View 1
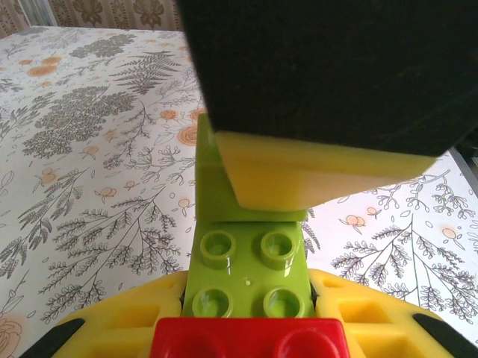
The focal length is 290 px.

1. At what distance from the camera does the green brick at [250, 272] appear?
Looks like 0.075 m.
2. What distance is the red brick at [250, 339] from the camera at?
Close to 0.052 m.
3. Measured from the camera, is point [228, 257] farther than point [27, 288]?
no
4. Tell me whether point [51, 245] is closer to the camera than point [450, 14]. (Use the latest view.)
no
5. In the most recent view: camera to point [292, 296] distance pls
The depth is 0.067 m.
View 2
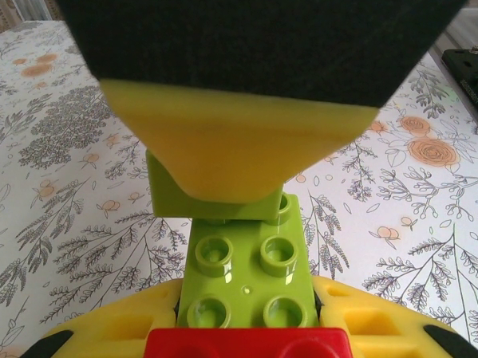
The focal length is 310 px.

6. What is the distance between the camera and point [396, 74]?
Around 0.037 m.
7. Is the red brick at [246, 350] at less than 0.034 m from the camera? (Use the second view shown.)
no
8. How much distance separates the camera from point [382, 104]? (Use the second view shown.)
I'd say 0.039 m.
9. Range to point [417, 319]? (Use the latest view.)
0.065 m or so.
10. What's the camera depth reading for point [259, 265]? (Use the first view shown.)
That's 0.077 m.
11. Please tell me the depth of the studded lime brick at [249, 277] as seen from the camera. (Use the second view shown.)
Somewhere near 0.076 m.
